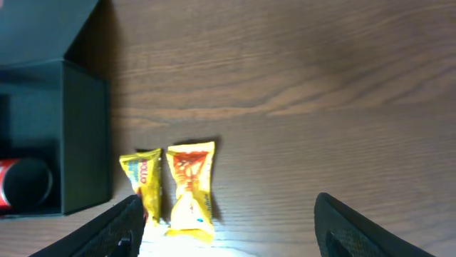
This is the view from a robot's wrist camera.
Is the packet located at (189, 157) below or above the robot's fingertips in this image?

above

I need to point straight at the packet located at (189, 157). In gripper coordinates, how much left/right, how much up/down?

4.8 centimeters to the left / 8.6 centimeters down

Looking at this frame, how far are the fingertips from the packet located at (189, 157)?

20.6 centimeters

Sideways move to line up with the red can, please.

26.8 centimeters to the left

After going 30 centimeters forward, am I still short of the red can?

nope

